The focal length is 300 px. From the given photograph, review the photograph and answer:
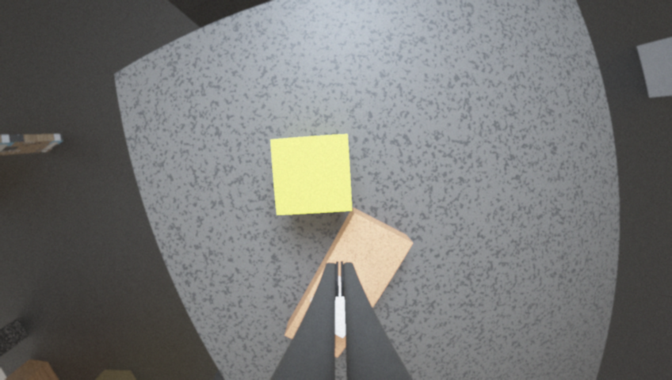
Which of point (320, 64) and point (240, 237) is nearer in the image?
point (320, 64)

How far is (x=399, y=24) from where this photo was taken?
0.254m

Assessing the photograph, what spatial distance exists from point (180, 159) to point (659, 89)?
2.309 metres

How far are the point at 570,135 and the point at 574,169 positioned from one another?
4.0 centimetres

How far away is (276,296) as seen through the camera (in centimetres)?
29.2

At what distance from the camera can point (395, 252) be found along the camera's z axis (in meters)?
0.257

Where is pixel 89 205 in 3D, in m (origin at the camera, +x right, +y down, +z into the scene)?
(-1.254, 0.079, 1.162)

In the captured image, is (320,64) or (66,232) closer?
(320,64)

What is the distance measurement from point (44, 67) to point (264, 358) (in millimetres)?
1996

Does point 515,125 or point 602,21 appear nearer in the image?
point 515,125

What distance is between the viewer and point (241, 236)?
0.282 meters

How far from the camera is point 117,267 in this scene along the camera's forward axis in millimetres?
1207

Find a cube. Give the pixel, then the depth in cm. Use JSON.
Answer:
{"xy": [311, 174], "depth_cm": 21.8}

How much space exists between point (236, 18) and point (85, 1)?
172.9 centimetres

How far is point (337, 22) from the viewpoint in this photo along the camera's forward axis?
254 millimetres

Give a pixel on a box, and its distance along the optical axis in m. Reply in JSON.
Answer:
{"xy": [368, 258], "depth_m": 0.257}

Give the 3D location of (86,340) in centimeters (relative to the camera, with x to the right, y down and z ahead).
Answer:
(-160.7, 96.8, 128.6)

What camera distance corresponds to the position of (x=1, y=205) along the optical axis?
3.811 feet

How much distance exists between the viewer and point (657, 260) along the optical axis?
4.074ft
